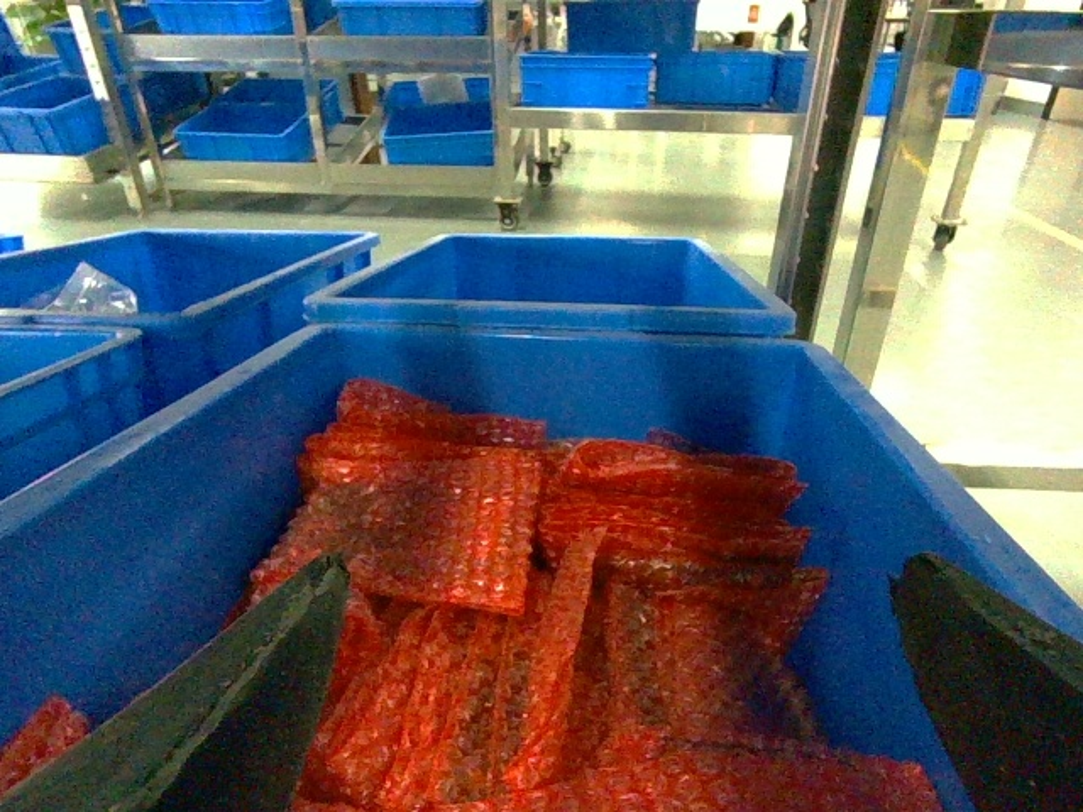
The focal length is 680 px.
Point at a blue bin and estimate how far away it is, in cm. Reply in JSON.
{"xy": [467, 279], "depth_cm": 90.2}
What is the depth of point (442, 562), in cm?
33.3
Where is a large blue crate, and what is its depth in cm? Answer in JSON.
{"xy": [70, 381], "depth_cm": 40.3}
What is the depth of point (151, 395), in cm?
48.0
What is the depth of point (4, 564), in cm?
22.3
